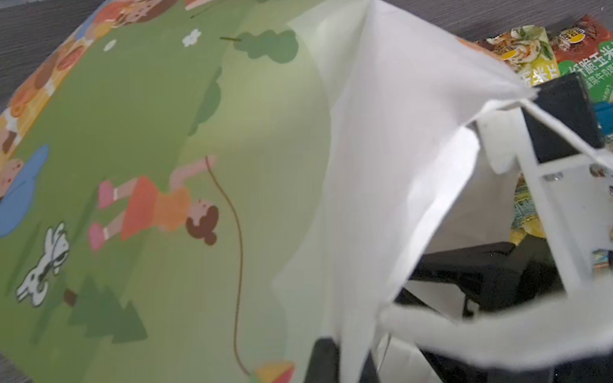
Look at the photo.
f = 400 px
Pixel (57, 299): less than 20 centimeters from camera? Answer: Yes.
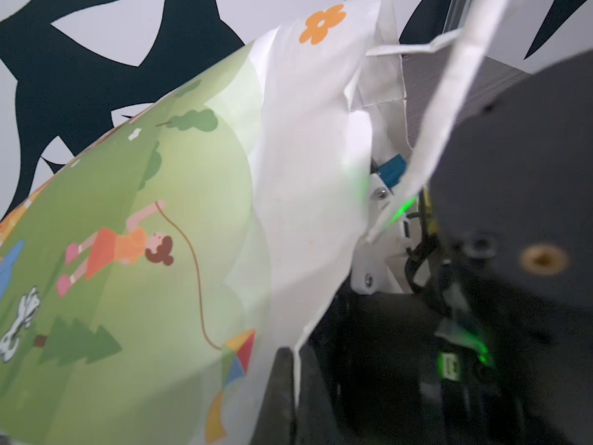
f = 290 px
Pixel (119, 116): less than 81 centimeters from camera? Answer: Yes.
